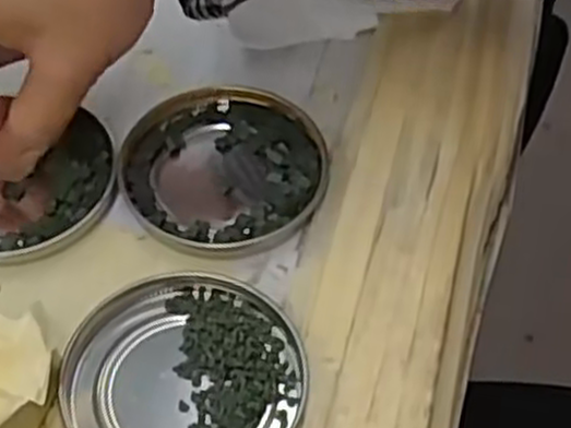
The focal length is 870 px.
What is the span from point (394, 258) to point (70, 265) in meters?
0.120

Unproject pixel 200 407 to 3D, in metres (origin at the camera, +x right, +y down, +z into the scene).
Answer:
(-0.028, 0.064, 0.283)

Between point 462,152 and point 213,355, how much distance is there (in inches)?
5.26

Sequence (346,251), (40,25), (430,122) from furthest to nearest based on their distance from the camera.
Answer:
(430,122) → (346,251) → (40,25)

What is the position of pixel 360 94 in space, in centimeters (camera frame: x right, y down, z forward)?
(3.2, -5.0, 36.9)

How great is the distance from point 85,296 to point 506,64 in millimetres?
215

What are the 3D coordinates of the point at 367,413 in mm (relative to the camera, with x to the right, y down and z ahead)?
(27, 66, 284)

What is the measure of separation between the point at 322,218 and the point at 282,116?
0.167 feet

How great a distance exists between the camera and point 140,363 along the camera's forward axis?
0.961 ft

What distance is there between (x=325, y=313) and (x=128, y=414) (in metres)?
0.077

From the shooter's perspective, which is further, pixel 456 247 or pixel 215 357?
pixel 456 247

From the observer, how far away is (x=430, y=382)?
29.1 centimetres

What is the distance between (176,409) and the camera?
0.929 ft

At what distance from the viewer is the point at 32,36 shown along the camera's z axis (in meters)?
0.292

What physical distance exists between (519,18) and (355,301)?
17.3 cm

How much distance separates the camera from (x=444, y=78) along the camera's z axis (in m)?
0.375

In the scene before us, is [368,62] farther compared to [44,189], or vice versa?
[368,62]

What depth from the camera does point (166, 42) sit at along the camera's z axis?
14.97 inches

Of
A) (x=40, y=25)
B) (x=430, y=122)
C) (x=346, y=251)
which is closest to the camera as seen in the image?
(x=40, y=25)

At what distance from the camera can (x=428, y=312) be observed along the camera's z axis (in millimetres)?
307

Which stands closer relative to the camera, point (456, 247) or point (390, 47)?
point (456, 247)

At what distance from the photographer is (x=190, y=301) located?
0.306m

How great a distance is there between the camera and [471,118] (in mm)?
368
